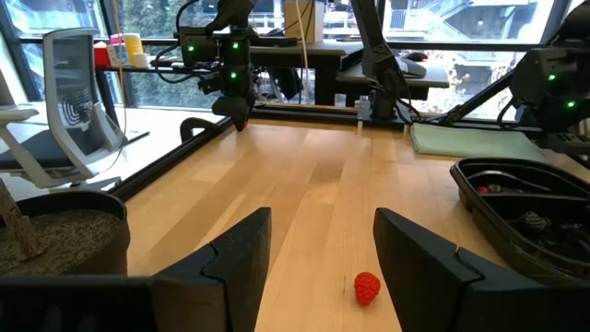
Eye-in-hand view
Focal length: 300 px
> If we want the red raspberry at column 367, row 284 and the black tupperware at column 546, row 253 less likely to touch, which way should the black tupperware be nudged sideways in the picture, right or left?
right
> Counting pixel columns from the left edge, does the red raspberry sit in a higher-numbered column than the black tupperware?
no
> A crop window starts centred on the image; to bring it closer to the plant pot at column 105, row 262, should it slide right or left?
left
